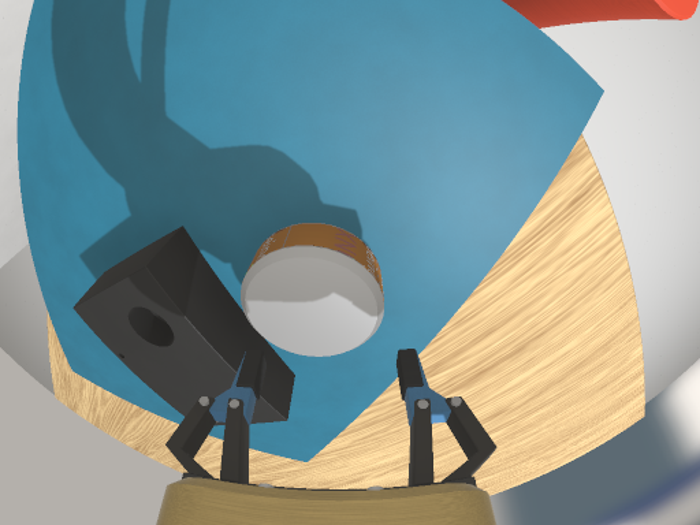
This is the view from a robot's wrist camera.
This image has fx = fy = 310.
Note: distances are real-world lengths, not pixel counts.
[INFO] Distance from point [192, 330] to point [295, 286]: 73 mm
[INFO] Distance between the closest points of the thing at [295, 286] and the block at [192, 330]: 24 mm
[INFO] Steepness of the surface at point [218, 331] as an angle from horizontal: 90°
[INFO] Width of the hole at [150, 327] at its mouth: 36 mm
